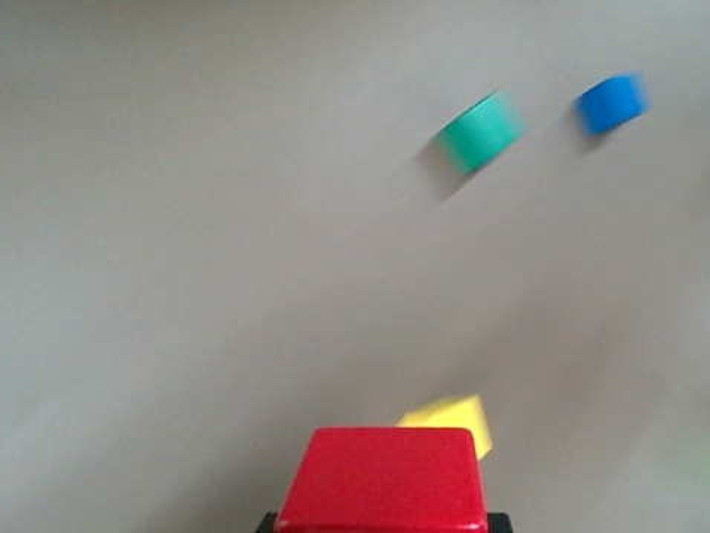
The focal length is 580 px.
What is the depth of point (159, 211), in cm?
42.1
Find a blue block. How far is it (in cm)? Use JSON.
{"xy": [609, 104], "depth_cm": 66.0}
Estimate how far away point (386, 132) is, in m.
0.54
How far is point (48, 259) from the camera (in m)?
0.38
